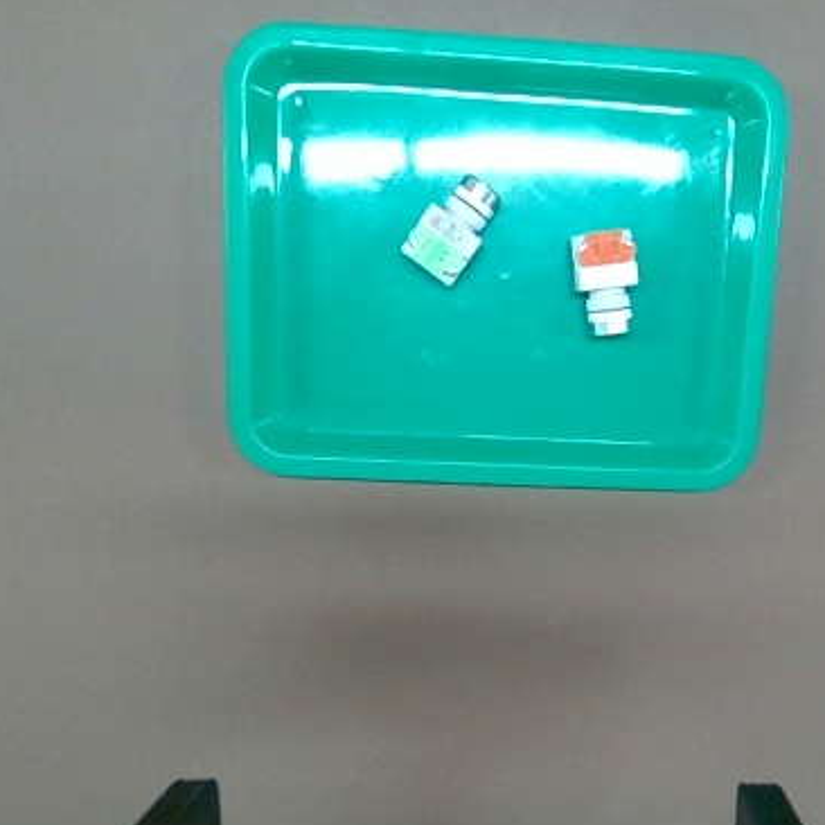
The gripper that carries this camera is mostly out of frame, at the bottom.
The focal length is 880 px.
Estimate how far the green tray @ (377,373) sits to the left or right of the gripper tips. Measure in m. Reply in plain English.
The left-right offset of the green tray @ (377,373) with respect to the end effector is 0.093 meters to the left.
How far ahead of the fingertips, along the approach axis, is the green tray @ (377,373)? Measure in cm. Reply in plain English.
Moving straight along its axis, the tool tip reaches the level of the green tray @ (377,373) after 40.8 centimeters.
